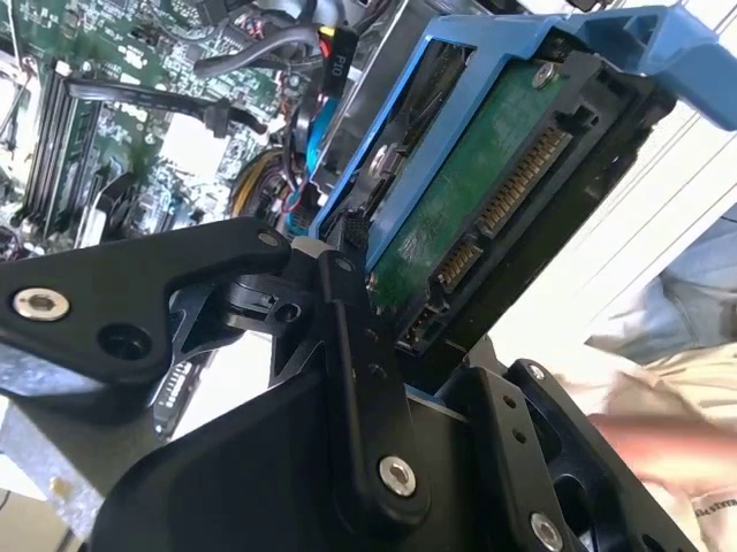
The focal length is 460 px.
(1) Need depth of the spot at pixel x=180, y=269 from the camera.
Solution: 3.2 inches.
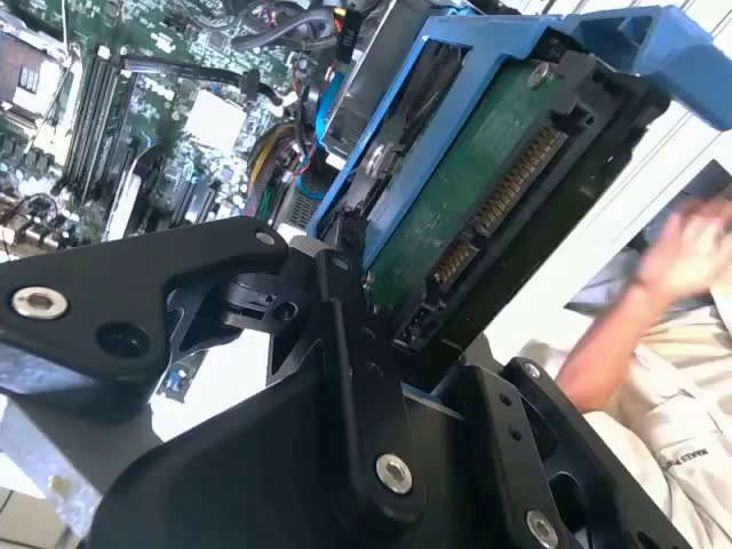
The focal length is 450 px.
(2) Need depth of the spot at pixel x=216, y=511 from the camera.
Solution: 2.1 inches.
